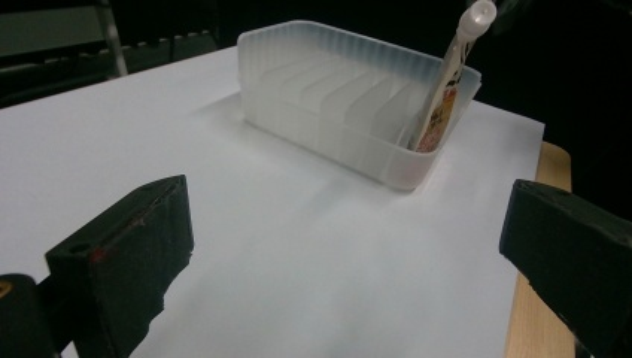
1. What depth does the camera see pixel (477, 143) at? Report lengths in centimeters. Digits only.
40.8
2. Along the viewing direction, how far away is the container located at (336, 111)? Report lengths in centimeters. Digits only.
30.6
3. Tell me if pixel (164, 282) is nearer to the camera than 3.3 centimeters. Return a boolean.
False
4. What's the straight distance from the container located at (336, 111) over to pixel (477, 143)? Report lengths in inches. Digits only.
8.4
